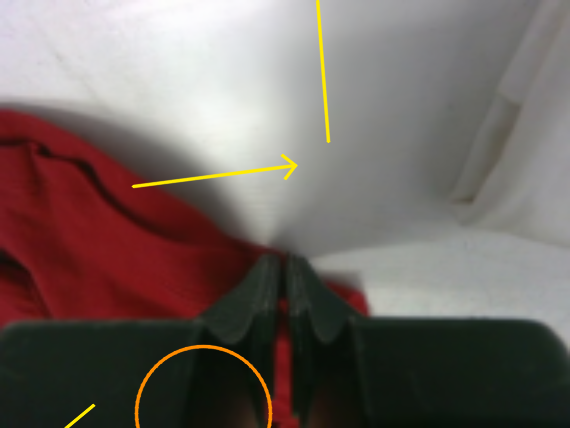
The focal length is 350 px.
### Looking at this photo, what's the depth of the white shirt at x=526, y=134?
Its depth is about 82 mm.

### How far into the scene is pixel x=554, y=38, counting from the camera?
Approximately 74 mm.

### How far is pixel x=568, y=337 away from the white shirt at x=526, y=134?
Straight line: 133 mm.

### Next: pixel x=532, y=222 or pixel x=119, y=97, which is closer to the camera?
Pixel x=532, y=222, I think.

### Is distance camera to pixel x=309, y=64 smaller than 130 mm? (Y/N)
Y

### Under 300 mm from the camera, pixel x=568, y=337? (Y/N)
Y

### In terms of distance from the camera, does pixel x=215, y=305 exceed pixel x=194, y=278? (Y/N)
N

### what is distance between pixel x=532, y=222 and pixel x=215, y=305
Around 88 mm.

